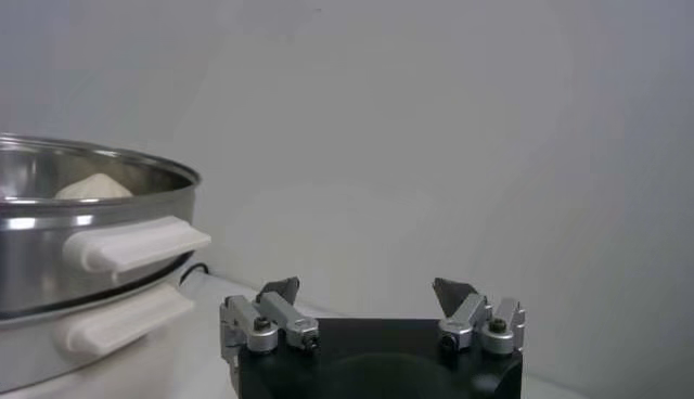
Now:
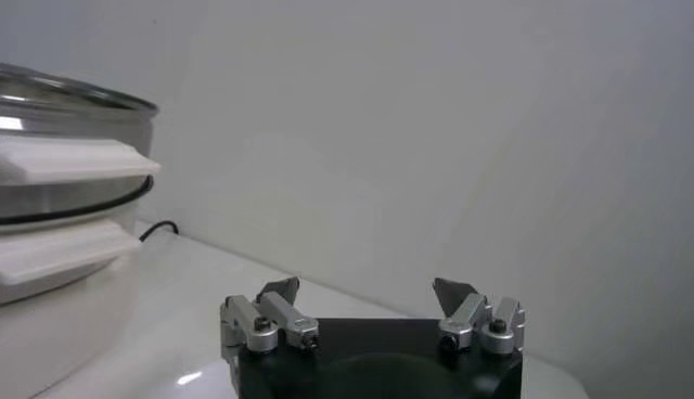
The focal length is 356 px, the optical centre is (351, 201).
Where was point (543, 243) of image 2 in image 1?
[557, 272]
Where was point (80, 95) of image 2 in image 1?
[127, 162]
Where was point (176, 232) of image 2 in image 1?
[207, 273]
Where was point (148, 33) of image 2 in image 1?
[176, 90]
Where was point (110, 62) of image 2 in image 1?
[142, 118]
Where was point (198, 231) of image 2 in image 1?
[228, 270]
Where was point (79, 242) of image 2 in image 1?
[146, 309]
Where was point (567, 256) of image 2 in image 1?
[581, 284]
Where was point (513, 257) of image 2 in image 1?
[528, 286]
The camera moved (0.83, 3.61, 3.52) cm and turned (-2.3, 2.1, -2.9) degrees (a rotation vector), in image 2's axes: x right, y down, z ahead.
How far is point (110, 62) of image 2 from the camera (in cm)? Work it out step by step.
In image 1: (142, 118)
Lens distortion: small
Corrected for the turn = (142, 118) rotated by (2.3, -2.1, 2.9) degrees = (127, 90)
Shift in y = 90 - 62 = 28 px
Pixels from centre = 90 - 201 = -111 px
Depth = (focal length * move down - pixels from centre * move ahead) / shift = (356 * 3.61 - (-111) * 3.52) / 28 = (1285.16 - (-390.72)) / 28 = 1675.88 / 28 = 59.9 cm
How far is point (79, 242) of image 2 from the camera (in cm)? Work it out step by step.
In image 1: (146, 309)
Lens distortion: small
Corrected for the turn = (146, 309) rotated by (2.3, -2.1, 2.9) degrees = (126, 285)
Shift in x = 126 - 79 = 47 px
Pixels from centre = 126 - 351 = -225 px
Depth = (focal length * move right - pixels from centre * move ahead) / shift = (356 * 0.83 - (-225) * 3.52) / 47 = (295.48 - (-792)) / 47 = 1087.48 / 47 = 23.1 cm
